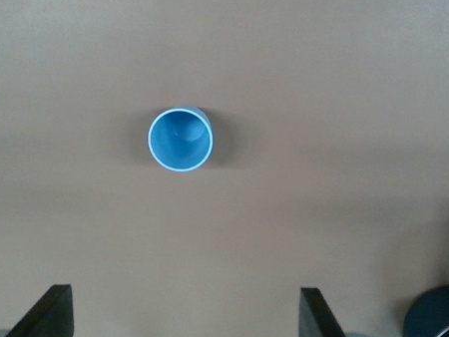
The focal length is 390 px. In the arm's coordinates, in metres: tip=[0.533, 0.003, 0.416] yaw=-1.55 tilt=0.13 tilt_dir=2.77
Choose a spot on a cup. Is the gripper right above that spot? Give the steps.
Cup: at (180, 134)
Going straight down, the gripper lands at: (218, 130)
Error right in the picture: about -0.058 m
Error up in the picture: about -0.005 m
Picture right, in the arm's axes = (cos(yaw), sin(yaw)) = (cos(-1.55), sin(-1.55)) = (0.021, -1.000)
Picture up, in the arm's axes = (-sin(yaw), cos(yaw)) = (1.000, 0.021)
Move = error right * picture right + error up * picture up = -0.058 * (0.021, -1.000) + (-0.005) * (1.000, 0.021) = (-0.006, 0.058) m
New position = tip + move = (0.533, 0.003) + (-0.006, 0.058) = (0.527, 0.061) m
Length of the move = sqrt((-0.006)^2 + 0.058^2) = 0.058 m
Lined up (within 0.02 m)? 0.058 >= 0.02, so no
